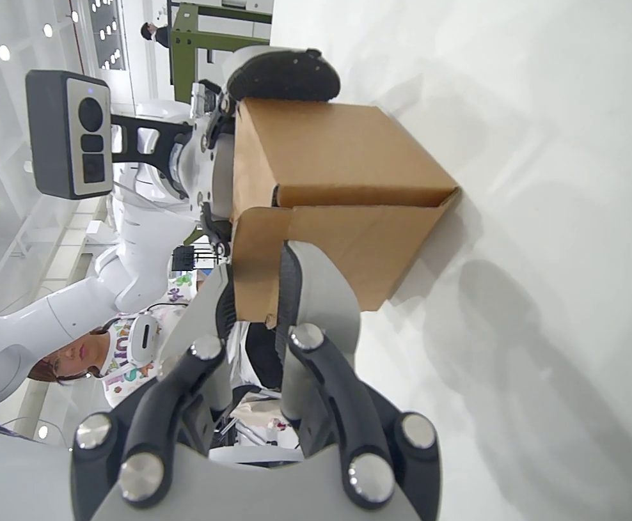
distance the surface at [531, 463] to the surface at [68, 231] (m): 6.656
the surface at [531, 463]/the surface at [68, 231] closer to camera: surface at [531, 463]
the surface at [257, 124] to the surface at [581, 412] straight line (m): 0.155
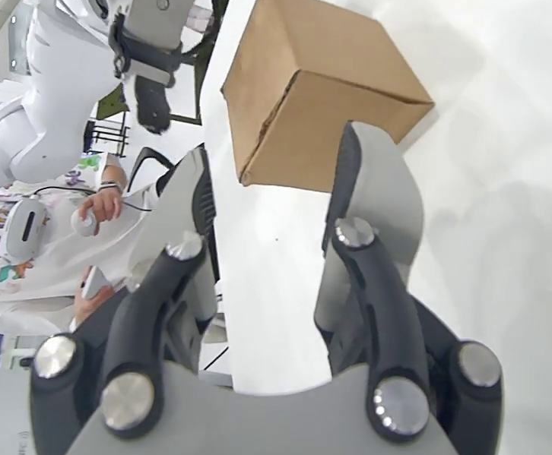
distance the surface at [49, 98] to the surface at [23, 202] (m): 0.564
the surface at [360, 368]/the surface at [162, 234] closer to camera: surface at [360, 368]
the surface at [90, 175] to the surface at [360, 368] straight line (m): 1.100
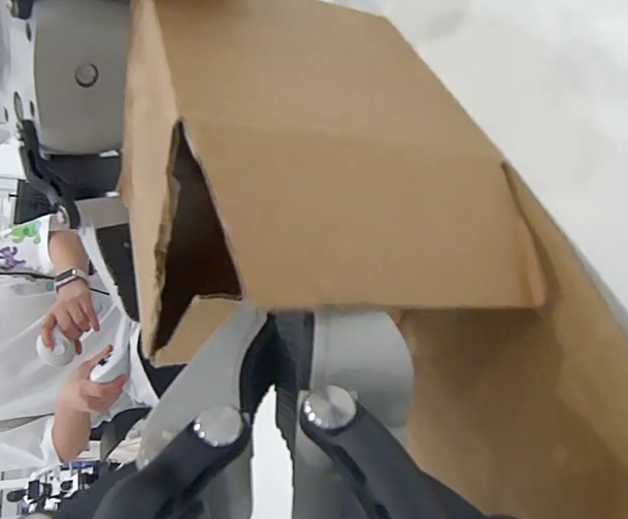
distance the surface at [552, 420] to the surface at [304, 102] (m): 0.087
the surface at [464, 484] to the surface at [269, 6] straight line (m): 0.139
